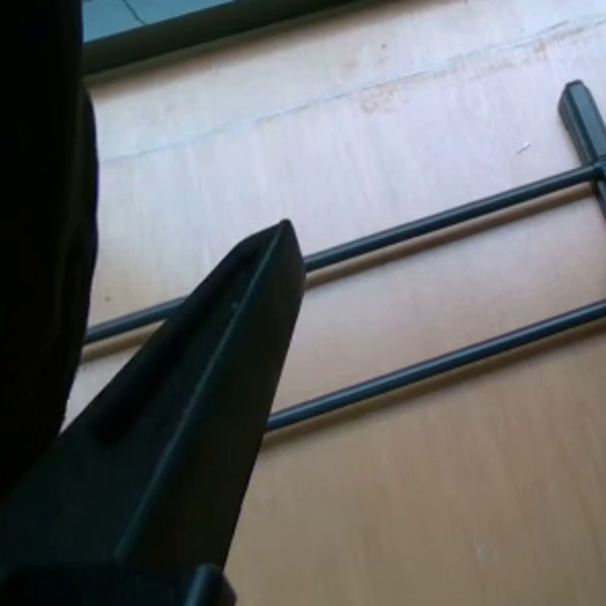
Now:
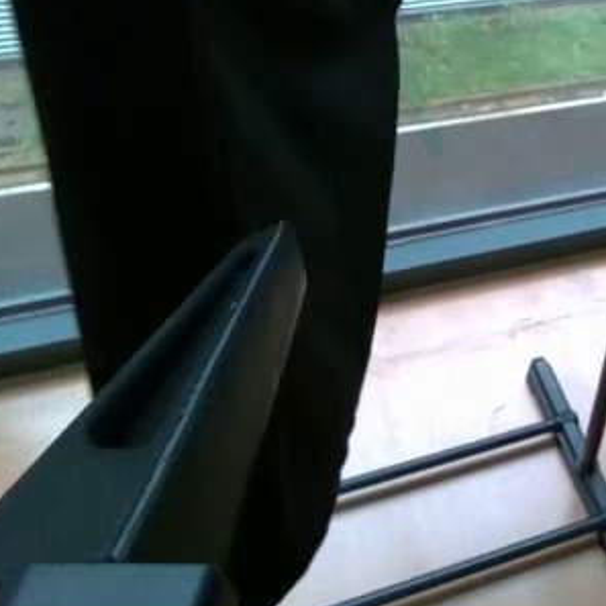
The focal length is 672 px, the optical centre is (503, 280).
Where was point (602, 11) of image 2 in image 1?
out of view
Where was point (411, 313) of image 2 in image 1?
[407, 20]
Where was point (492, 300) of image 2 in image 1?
[515, 0]
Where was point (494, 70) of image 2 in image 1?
out of view
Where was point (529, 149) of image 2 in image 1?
out of view
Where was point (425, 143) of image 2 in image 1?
out of view
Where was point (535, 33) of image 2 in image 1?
out of view
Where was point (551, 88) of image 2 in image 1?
out of view
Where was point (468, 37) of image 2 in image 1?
out of view
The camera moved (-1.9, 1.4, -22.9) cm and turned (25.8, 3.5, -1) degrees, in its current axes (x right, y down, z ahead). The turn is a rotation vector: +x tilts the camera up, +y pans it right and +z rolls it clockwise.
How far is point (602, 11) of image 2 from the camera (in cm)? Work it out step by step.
In image 1: out of view, so can't triangulate
Estimated depth ≈ 103.6 cm
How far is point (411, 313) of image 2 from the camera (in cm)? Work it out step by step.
In image 1: (407, 20)
Lens distortion: small
Without the rotation = (407, 20) rotated by (-25.8, -3.5, 1) degrees = (373, 332)
Shift in x = 373 - 411 = -38 px
Pixels from centre = 373 - 503 = -130 px
Depth = (focal length · move right - pixels from centre · move ahead) / shift = (672 · (-1.9) - (-130) · (-22.9)) / (-38) = (-1276.8 - 2977) / (-38) = -4253.8 / (-38) = 111.9 cm
